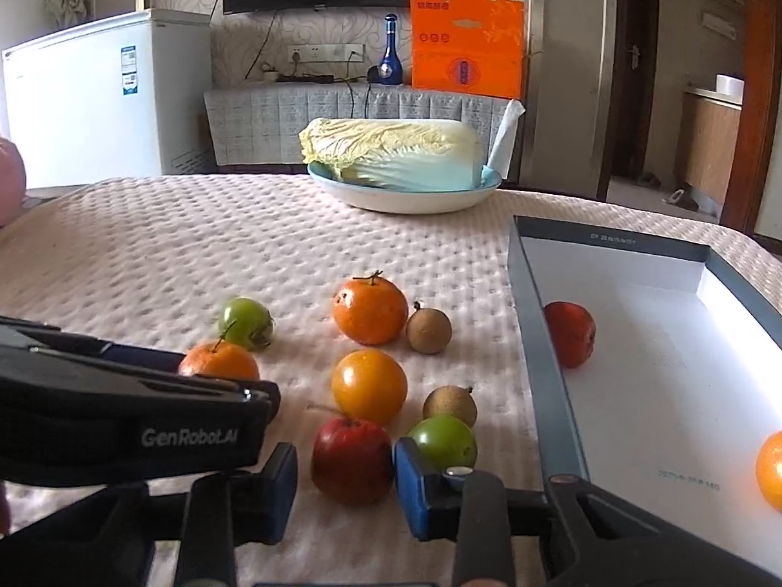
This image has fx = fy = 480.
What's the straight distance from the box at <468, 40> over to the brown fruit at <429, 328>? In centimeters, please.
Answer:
Looks like 160.4 cm.
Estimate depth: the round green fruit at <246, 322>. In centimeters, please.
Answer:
Depth: 24.1 cm.
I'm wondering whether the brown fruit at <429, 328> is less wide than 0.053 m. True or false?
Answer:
true
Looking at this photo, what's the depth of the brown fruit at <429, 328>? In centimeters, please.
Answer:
It's about 23.7 cm away.
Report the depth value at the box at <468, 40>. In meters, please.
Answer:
Depth: 1.405 m.
